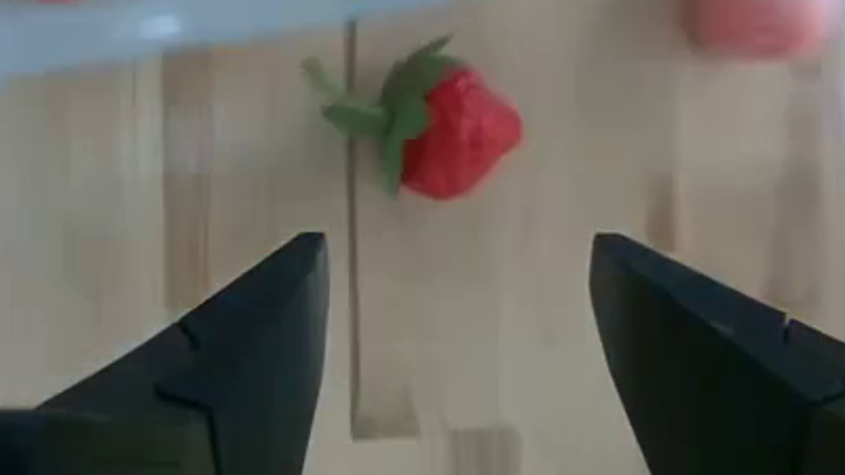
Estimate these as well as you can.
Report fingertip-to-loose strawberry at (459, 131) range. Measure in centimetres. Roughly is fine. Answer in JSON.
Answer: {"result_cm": 5}
